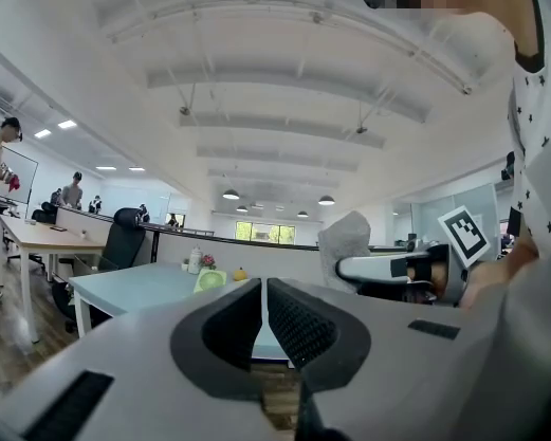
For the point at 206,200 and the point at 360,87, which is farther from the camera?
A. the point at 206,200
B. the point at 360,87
A
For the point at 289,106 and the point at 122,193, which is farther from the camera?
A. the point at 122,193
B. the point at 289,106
A
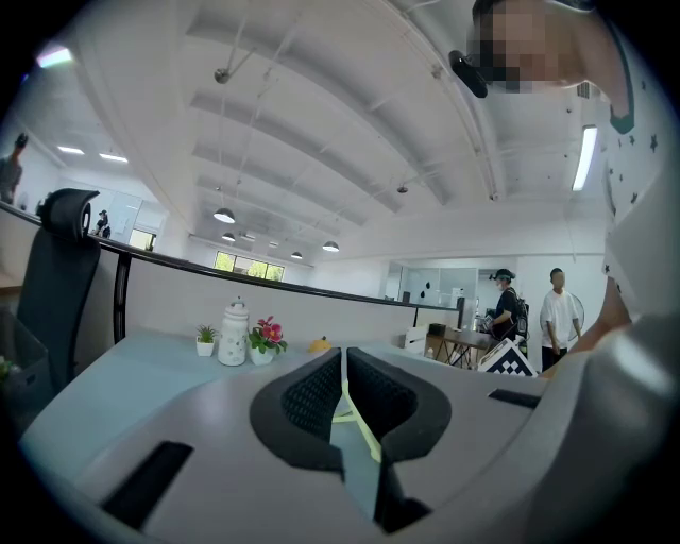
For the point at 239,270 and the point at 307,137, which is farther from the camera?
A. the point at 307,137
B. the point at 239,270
B
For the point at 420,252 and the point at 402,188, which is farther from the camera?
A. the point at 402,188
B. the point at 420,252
B
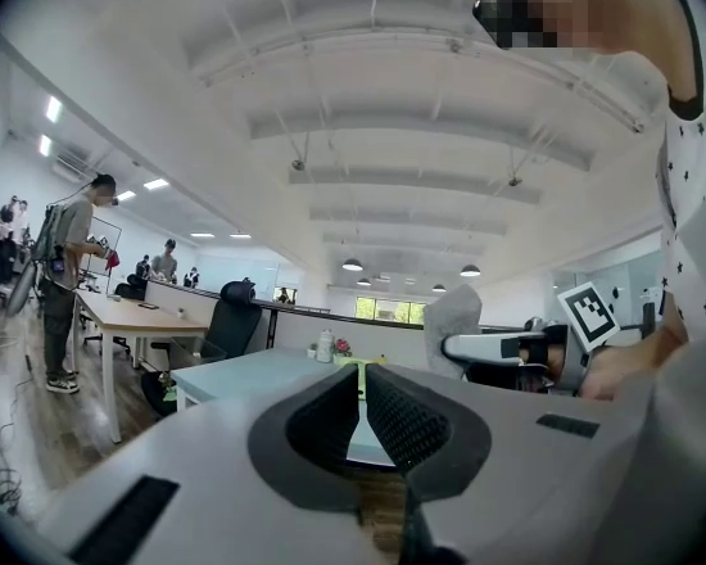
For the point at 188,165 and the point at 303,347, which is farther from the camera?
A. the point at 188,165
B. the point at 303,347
A
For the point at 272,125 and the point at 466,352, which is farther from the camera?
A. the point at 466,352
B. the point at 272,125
B
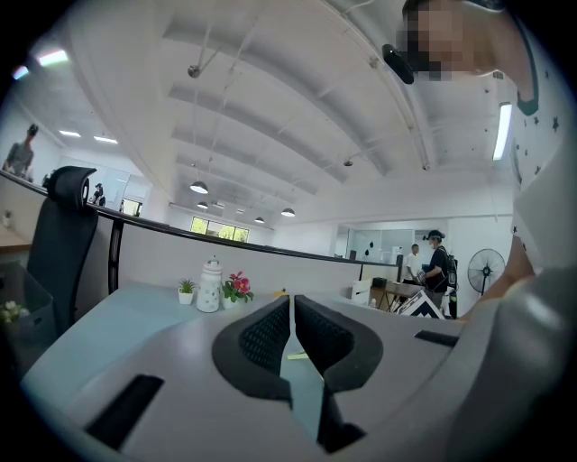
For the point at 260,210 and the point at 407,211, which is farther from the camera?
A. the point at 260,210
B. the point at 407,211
A
